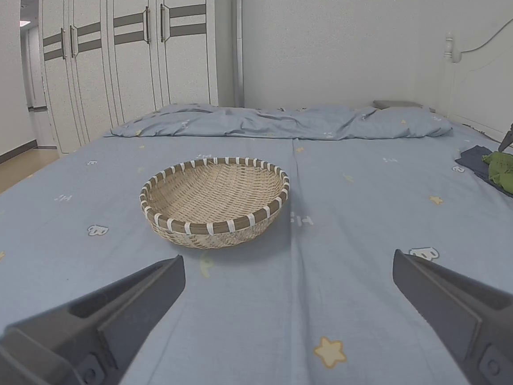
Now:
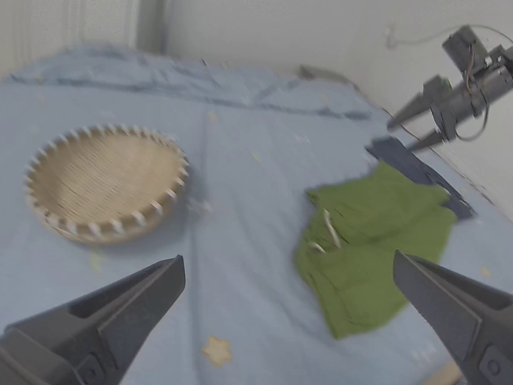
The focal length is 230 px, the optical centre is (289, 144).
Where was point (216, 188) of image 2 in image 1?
[316, 206]
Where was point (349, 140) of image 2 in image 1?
[436, 156]
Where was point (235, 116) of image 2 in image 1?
[321, 148]
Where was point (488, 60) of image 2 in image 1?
moved
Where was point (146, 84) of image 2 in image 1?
[235, 130]
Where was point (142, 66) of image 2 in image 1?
[229, 116]
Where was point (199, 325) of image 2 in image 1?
[310, 327]
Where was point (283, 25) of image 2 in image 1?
[348, 66]
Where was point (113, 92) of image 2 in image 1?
[206, 139]
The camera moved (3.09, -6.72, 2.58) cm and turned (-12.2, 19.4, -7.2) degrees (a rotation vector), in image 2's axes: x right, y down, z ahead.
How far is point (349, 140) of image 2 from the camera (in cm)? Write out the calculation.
Same point in image 1: (436, 156)
Lens distortion: too large to triangulate
Depth ≈ 83.4 cm
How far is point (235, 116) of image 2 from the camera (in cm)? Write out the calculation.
Same point in image 1: (321, 148)
Lens distortion: small
With the camera's turn undone = (321, 148) rotated by (12.2, -19.4, 7.2) degrees = (244, 97)
Shift in y = 97 − 116 = -19 px
Pixels from centre = 97 − 144 = -47 px
Depth = (focal length × move down − pixels from centre × move ahead) / shift = (230 × (-6.72) − (-47) × 2.58) / (-19) = (-1545.6 − (-121.26)) / (-19) = -1424.34 / (-19) = 75.0 cm
